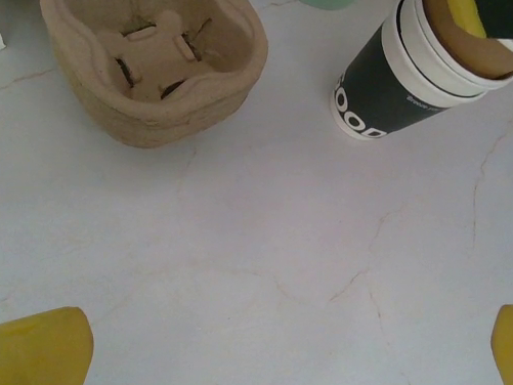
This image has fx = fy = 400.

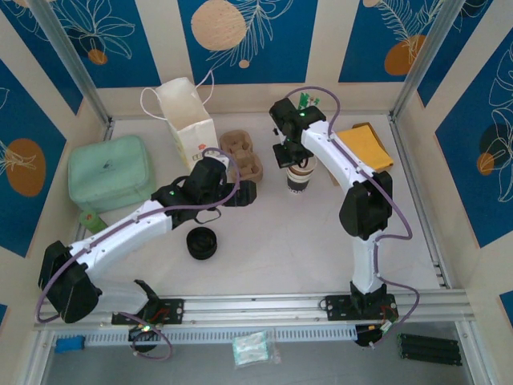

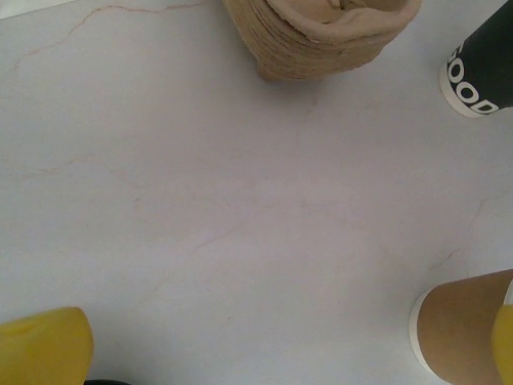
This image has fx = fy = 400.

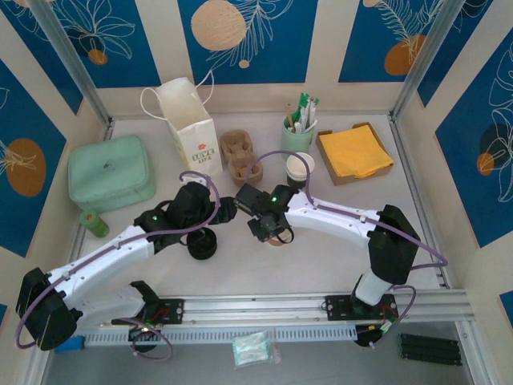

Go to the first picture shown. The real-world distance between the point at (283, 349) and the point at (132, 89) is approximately 19.8 cm.
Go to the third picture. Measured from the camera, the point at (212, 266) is 24.6 cm away.
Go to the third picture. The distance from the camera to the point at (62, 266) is 22.3 cm.
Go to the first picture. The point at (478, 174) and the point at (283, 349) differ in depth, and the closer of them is the point at (283, 349).
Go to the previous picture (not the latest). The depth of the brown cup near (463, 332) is 22.2 cm.
